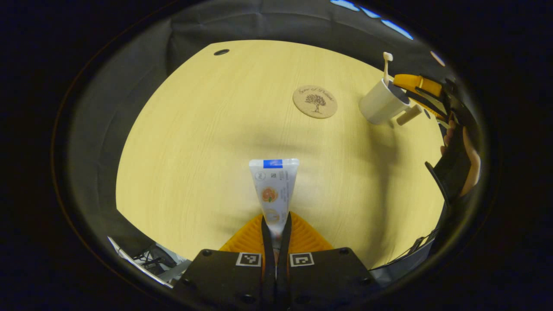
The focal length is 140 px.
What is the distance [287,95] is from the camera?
23.4cm

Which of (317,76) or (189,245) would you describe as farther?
(317,76)

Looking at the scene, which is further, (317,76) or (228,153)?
(317,76)

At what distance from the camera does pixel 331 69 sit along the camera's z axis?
273 millimetres

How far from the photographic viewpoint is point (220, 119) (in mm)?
213

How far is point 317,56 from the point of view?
28.6 cm

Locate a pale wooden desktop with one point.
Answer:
(194, 151)

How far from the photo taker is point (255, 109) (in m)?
0.22

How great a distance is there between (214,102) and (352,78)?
0.35 meters

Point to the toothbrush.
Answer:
(387, 58)

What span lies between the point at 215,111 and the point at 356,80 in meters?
0.36

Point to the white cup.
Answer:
(382,103)

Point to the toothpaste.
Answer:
(274, 190)

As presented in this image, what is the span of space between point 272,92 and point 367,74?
355 mm

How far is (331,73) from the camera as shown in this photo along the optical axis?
0.27m

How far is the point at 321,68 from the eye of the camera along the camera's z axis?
26.9 cm

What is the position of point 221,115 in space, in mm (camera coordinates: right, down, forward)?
(-96, -83, 214)

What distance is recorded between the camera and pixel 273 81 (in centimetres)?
24.1

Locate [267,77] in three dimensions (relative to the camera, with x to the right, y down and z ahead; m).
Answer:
(-0.019, -0.188, 0.243)

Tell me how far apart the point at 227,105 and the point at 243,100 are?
1.20 inches

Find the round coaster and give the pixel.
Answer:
(315, 101)
